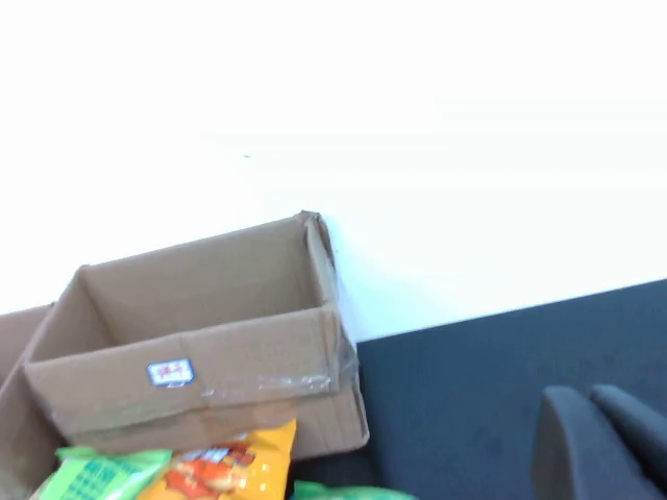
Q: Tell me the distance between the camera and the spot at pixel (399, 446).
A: 65 cm
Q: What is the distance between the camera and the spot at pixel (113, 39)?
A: 61 cm
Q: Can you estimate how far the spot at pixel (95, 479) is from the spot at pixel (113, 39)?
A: 41 cm
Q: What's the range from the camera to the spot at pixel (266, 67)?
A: 63 cm
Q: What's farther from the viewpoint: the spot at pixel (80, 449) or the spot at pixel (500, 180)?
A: the spot at pixel (500, 180)
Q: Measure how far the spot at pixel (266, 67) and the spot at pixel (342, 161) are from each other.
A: 13 cm
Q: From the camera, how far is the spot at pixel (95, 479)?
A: 57 cm
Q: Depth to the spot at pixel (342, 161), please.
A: 68 cm
